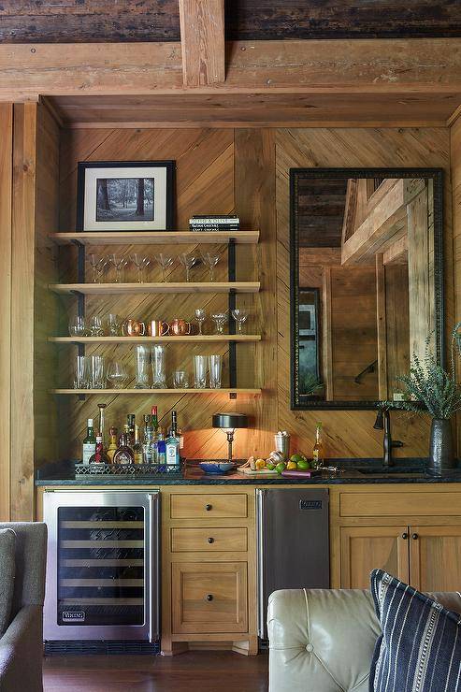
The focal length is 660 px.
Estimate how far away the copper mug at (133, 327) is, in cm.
401.2
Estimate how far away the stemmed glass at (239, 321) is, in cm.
400.0
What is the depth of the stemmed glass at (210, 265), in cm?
407.0
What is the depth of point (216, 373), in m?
3.973
